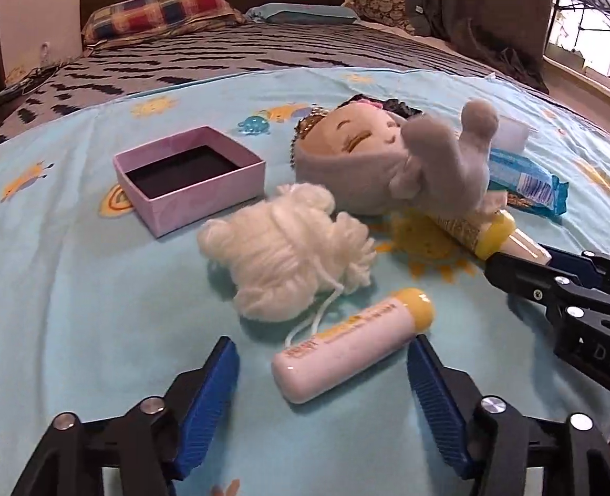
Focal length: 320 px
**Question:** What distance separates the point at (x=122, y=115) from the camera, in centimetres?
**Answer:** 32.6 centimetres

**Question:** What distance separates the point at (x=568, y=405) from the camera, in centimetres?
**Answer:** 9.6 centimetres

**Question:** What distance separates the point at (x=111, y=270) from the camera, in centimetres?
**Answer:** 14.6 centimetres

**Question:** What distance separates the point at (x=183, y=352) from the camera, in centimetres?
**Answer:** 11.7 centimetres

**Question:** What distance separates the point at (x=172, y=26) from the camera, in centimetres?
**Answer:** 101.2 centimetres

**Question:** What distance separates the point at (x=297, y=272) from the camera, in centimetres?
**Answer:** 11.8 centimetres

